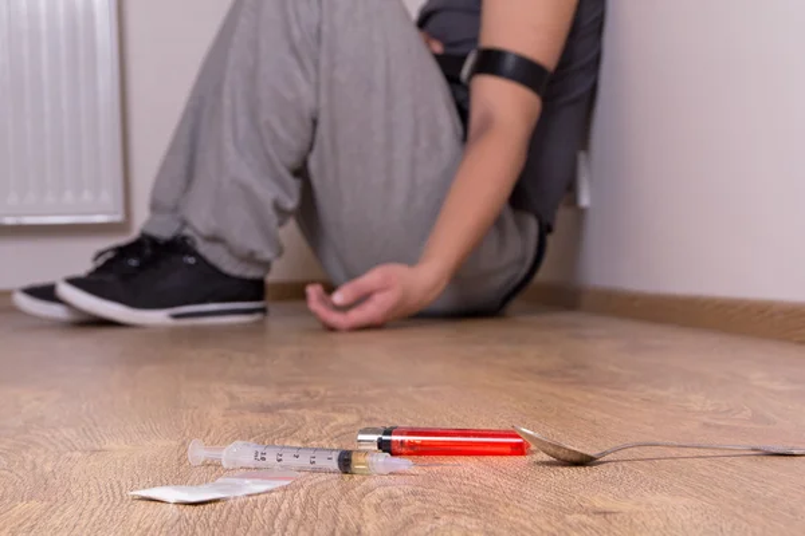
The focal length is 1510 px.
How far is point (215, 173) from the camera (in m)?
1.982
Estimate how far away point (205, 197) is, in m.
1.985
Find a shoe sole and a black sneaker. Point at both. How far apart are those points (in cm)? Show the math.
Shoe sole: at (161, 314), depth ≈ 200.5 cm
Black sneaker: at (169, 292), depth ≈ 201.1 cm
Gap in the image plane ≈ 3.0 cm
Depth gap = 201.1 − 200.5 = 0.6 cm
Distance = √(gap in the image plane² + depth gap²) = √(3.0² + 0.6²) = 3.1 cm
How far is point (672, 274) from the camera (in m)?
2.046
